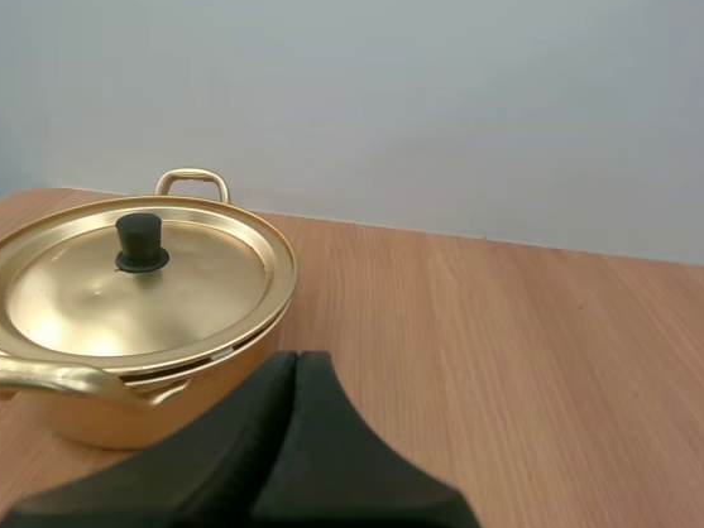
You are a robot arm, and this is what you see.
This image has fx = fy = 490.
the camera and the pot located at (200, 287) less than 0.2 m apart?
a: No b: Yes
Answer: a
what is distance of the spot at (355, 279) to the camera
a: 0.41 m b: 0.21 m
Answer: a
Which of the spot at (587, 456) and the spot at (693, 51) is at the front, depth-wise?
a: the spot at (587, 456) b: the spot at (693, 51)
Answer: a
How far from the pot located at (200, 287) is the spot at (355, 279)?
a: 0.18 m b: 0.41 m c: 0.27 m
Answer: a
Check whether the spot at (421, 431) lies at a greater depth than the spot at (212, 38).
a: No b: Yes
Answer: a
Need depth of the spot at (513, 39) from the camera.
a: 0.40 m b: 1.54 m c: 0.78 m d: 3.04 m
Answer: a
